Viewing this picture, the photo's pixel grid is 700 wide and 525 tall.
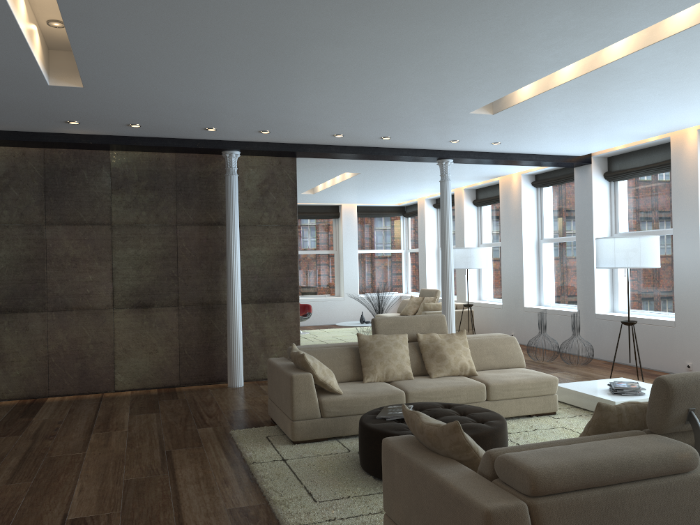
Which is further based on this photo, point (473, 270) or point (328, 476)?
point (473, 270)

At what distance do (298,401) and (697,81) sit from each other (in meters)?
4.39

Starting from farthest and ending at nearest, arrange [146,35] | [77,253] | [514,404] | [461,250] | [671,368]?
[461,250] → [671,368] → [77,253] → [514,404] → [146,35]

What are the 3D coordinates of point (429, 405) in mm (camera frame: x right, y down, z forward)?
(616, 1104, 4776)

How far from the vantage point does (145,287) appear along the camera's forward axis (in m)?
7.53

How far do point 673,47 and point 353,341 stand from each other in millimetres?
8206

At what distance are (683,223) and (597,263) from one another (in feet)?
4.27

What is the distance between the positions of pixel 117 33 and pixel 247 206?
3996 mm

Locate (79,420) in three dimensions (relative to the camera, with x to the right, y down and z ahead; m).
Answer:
(-2.66, 1.54, 6.06)

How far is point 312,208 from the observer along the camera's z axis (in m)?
15.5

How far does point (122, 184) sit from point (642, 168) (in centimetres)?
683

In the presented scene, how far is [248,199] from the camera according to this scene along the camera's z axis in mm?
7946

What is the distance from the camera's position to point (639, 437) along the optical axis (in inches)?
103

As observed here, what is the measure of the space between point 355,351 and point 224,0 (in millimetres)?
3347

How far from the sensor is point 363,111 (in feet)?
20.4

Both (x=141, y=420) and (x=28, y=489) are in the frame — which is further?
(x=141, y=420)

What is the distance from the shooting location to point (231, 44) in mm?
4268

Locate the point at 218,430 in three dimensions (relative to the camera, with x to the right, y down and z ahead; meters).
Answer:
(-1.18, 1.51, 5.56)

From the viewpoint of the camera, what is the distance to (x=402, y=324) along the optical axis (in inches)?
239

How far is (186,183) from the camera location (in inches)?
303

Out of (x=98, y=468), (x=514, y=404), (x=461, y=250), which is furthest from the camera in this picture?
(x=461, y=250)

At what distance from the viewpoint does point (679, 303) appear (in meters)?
7.71
